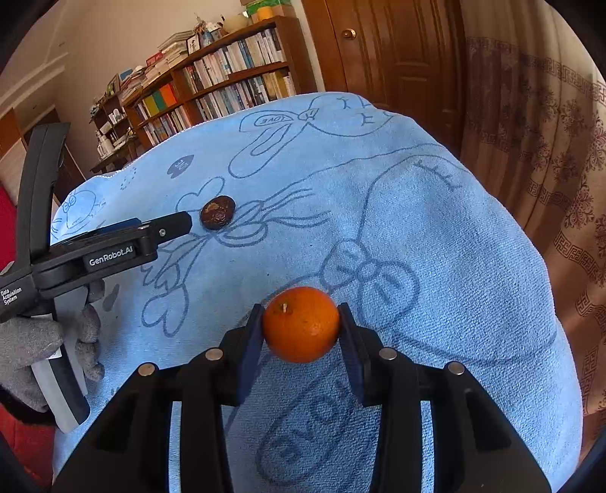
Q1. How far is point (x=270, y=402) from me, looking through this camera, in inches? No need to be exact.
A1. 4in

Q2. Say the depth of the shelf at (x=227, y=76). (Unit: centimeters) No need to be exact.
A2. 105cm

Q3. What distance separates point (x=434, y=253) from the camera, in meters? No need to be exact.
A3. 0.13m

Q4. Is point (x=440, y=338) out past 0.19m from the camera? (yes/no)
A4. no

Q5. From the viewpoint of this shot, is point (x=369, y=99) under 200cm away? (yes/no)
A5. yes

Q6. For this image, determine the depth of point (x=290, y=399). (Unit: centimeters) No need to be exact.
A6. 11cm

